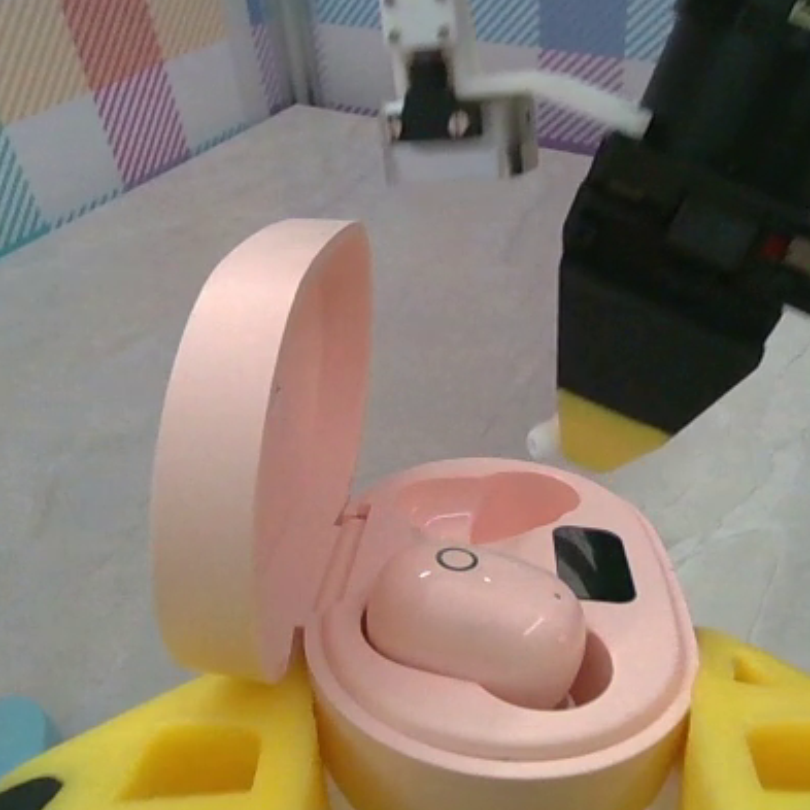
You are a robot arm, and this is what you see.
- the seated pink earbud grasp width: 1.3 centimeters
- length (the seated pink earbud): 2.0 centimeters
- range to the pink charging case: 6.7 centimeters
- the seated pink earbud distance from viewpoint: 7.1 centimeters
